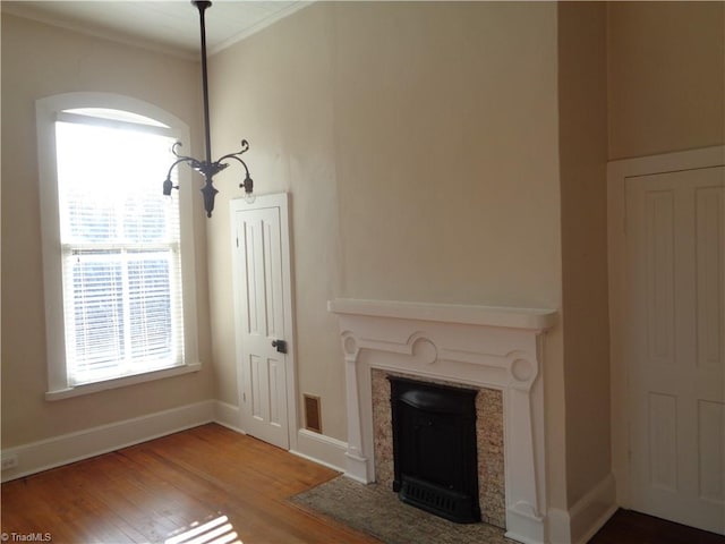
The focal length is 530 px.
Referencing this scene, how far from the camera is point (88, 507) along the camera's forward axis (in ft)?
11.3

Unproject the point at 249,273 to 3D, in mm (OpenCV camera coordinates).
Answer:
(-968, 15, 4527)

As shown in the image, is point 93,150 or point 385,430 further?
point 93,150

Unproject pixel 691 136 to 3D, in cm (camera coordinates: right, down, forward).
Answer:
(176, -72, 282)

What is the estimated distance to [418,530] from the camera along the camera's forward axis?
2988 millimetres

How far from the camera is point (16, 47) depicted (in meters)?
3.85

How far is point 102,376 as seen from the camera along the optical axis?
4.32 metres

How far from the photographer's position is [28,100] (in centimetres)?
391

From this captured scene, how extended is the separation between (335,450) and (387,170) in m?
2.06

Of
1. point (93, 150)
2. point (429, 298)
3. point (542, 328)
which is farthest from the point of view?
point (93, 150)

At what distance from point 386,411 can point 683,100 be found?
2.52 meters

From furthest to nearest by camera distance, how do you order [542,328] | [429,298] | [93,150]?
[93,150] > [429,298] > [542,328]

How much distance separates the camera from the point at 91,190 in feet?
13.9

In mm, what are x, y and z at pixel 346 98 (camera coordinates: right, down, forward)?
(-113, -1198, 3631)

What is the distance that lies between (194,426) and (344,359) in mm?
2053

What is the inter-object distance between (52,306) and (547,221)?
360cm

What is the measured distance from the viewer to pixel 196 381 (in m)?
4.97

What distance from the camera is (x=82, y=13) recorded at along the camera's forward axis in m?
4.00

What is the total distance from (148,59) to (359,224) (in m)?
2.60

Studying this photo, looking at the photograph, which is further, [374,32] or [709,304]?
[374,32]

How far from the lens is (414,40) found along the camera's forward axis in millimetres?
3215

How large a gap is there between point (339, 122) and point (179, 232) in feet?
6.56
